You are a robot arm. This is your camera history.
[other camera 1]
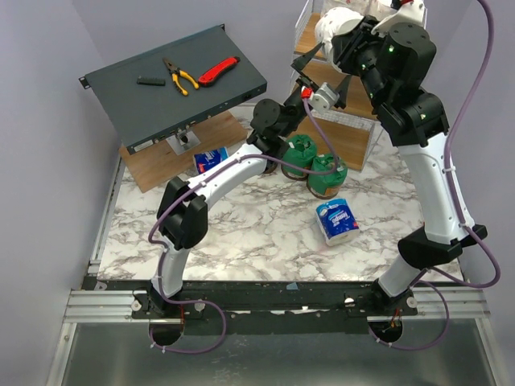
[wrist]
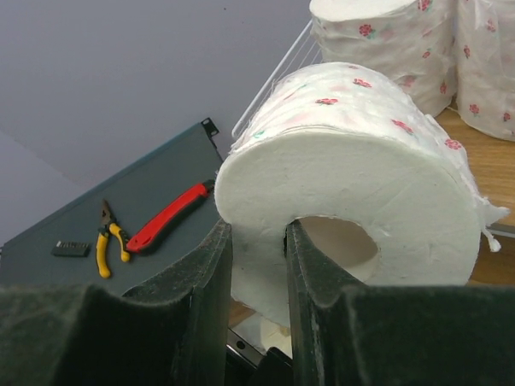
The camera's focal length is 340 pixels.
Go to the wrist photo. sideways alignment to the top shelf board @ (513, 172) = right 18.2 centimeters
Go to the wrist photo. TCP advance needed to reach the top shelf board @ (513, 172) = 8.1 centimeters
